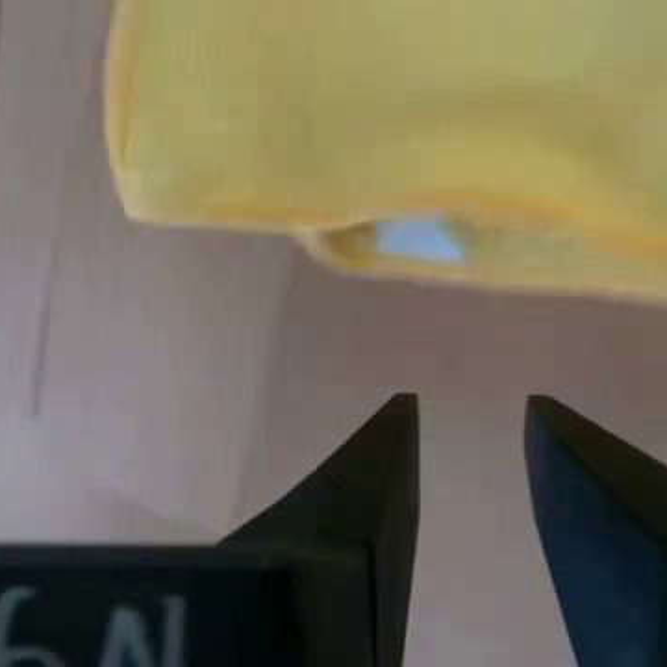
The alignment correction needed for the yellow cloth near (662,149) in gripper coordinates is 40 mm right and 49 mm up.
